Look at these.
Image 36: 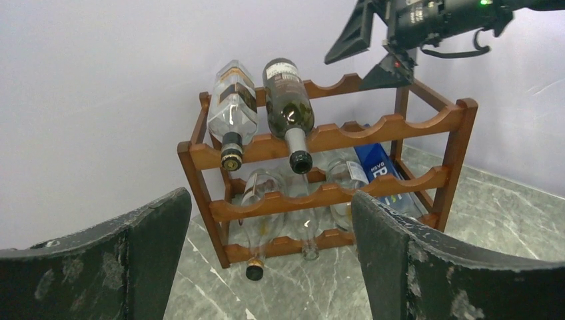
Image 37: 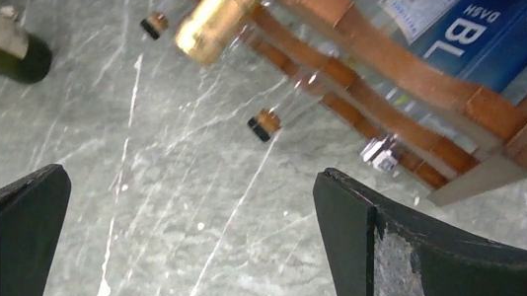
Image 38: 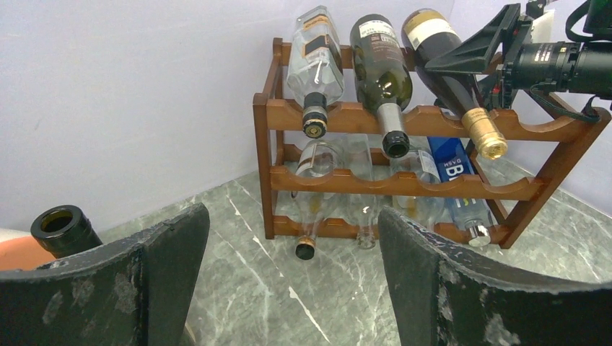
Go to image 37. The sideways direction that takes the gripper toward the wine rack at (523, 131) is right.
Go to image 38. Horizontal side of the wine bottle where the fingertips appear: left
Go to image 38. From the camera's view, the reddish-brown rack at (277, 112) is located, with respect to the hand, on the left.
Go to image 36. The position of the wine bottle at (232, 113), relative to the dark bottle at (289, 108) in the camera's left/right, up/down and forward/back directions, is 0.087 m to the left, 0.006 m down and 0.005 m forward.
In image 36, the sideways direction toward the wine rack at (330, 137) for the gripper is right.
